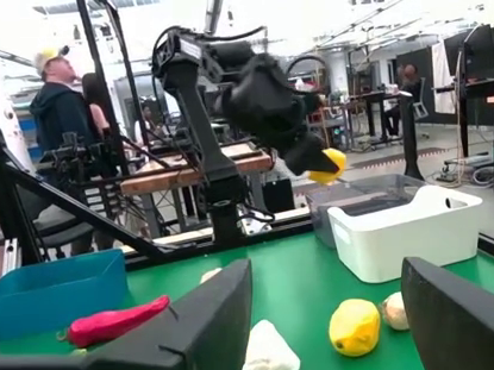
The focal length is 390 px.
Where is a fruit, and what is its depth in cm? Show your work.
Pixel: (354, 323)
Endpoints: (351, 356), (357, 299)
Apparent span = sqrt((357 - 351)**2 + (356 - 299)**2) = 57 px
Physical span ~ 5.6 cm
Distance = focal length * physical span / apparent span = 390 * 5.6 / 57 = 38.3 cm
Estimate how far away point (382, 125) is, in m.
4.96
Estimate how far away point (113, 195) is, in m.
2.19
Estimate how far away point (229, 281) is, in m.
0.09
